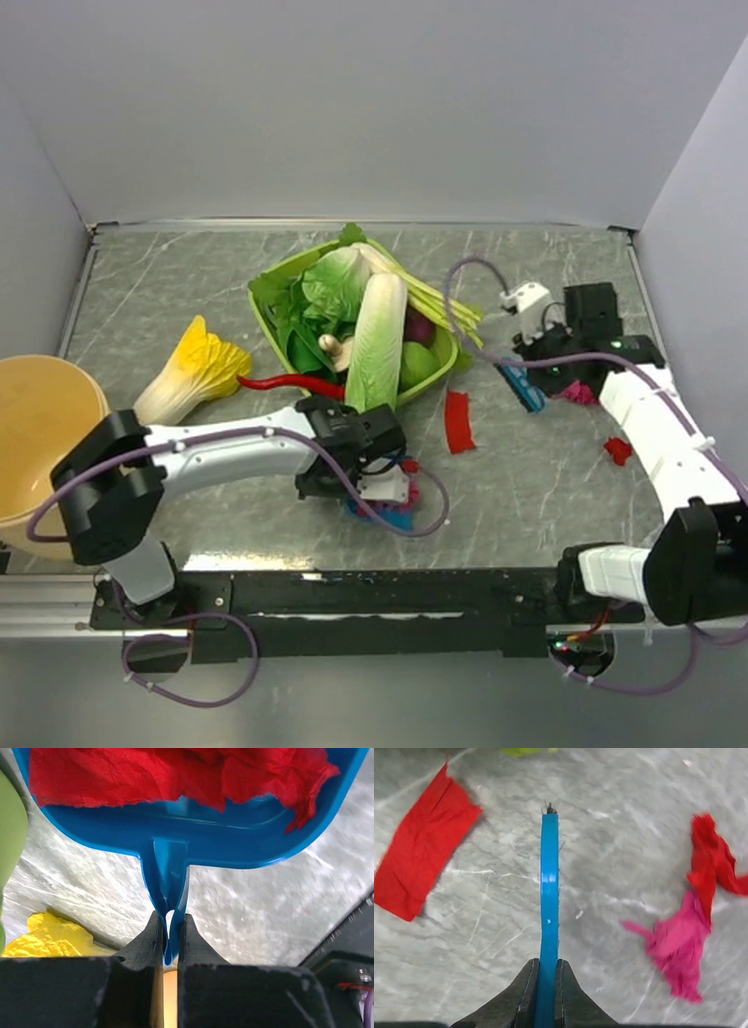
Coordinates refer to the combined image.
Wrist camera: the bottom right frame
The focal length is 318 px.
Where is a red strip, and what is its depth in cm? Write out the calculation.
Location: (423, 842)
Endpoints: (384, 909), (460, 786)
Apparent size = √((460 − 384)² + (909 − 786)²) = 145 px
Real size ≈ 11.5 cm
Depth = focal length × real size ÷ apparent size = 318 × 11.5 ÷ 145 = 25.2 cm
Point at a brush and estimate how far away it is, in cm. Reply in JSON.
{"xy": [549, 882], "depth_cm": 14.5}
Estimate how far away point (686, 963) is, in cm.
28.0
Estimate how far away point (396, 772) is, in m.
0.233
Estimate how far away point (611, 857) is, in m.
0.271
